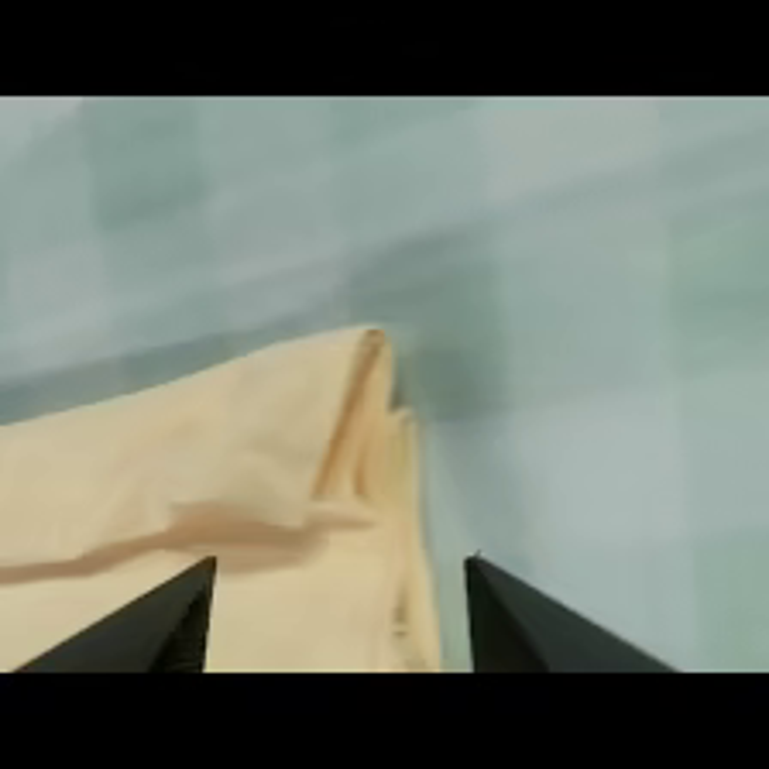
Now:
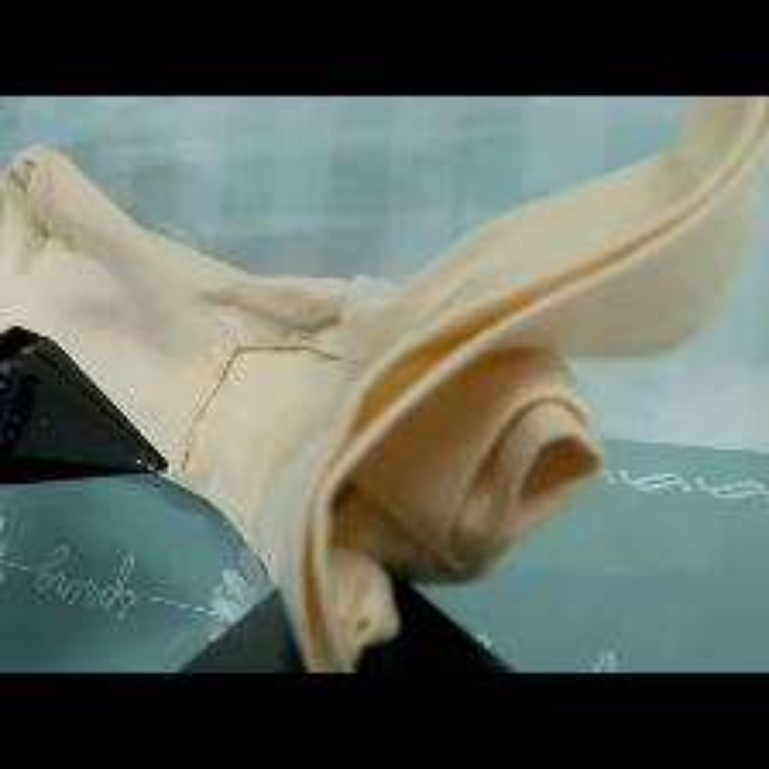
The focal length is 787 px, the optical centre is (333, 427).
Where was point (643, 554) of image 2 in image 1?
out of view
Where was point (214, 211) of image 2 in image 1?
out of view
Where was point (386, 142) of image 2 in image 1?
out of view
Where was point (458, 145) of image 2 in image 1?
out of view
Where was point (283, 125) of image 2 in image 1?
out of view
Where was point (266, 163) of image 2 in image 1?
out of view
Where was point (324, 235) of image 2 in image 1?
out of view
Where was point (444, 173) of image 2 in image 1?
out of view
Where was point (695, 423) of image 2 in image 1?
out of view
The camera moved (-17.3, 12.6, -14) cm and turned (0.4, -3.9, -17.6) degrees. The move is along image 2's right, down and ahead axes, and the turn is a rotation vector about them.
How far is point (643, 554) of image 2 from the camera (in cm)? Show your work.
Same point in image 1: out of view, so can't triangulate
Depth ~ 38.4 cm
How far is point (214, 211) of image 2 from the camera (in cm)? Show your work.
Same point in image 1: out of view, so can't triangulate
Depth ~ 50.9 cm
